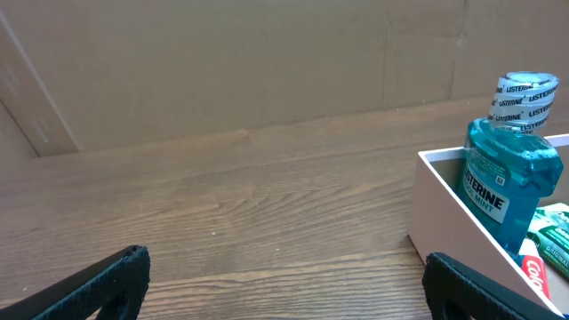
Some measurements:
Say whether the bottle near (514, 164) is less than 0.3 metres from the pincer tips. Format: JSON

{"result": true}

